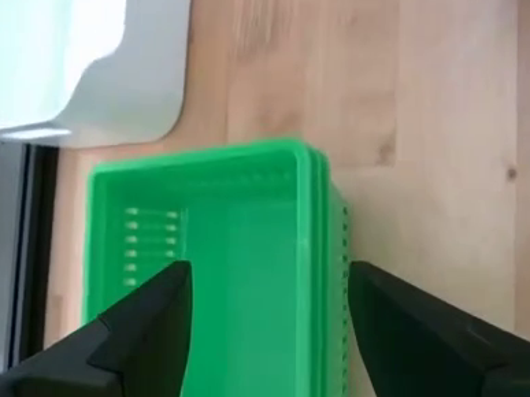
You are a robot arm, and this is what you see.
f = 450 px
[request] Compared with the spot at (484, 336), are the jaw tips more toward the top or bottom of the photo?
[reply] top
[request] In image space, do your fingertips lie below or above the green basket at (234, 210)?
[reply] below
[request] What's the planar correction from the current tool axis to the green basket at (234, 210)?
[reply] 9 mm to the left, 27 mm down
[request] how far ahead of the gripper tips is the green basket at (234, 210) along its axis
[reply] 129 mm
